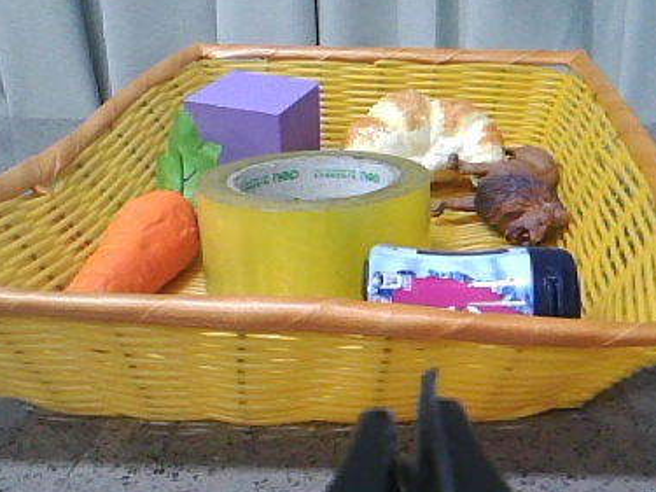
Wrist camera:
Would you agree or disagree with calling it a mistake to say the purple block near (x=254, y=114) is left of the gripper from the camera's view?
disagree

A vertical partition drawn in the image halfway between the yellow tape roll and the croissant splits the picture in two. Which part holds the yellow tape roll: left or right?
left

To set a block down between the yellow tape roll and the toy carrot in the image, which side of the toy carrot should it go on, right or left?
right

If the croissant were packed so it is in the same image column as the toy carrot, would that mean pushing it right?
no

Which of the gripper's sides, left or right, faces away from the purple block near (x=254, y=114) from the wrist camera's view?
right

